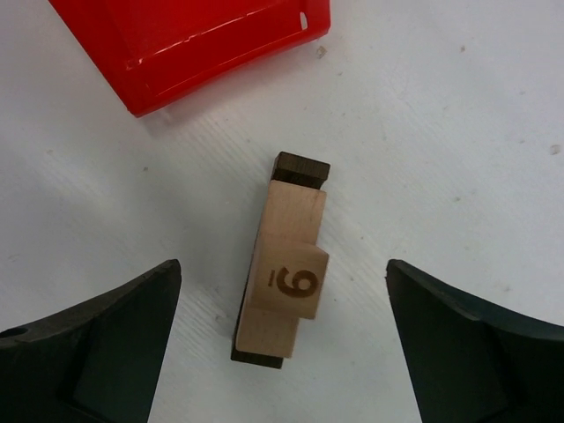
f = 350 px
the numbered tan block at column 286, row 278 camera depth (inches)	6
